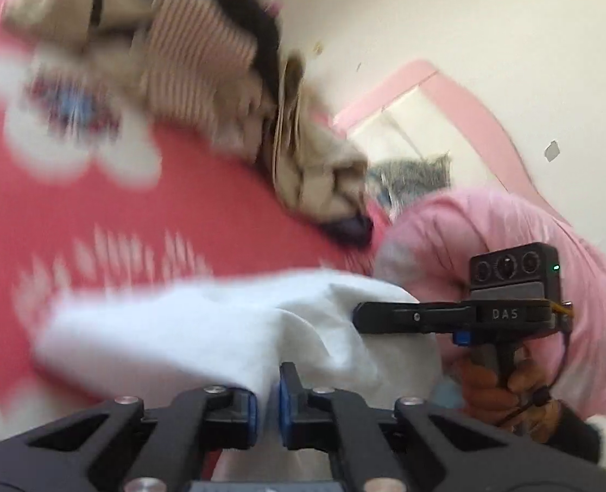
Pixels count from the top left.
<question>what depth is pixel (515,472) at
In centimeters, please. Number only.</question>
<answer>6.0</answer>
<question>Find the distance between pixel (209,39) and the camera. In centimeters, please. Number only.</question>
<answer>51.0</answer>
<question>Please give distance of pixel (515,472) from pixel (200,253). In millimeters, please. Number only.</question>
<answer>360</answer>
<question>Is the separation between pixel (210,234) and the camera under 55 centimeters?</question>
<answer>Yes</answer>
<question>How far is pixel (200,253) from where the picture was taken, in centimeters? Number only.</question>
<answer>38.9</answer>
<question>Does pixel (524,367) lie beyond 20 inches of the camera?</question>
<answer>No</answer>
